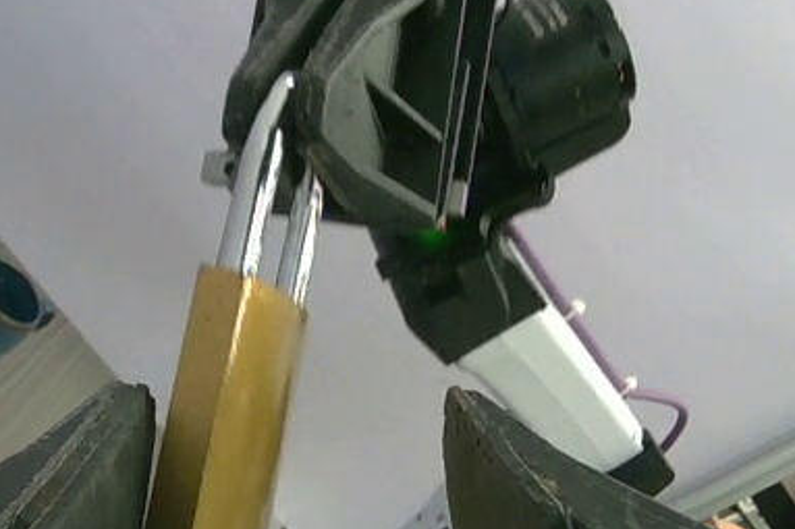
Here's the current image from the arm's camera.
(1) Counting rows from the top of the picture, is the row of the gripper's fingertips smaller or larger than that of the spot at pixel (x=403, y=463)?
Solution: Smaller
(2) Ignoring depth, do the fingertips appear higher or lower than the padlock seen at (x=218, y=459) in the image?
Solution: Higher
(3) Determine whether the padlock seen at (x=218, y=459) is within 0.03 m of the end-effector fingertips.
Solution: Yes
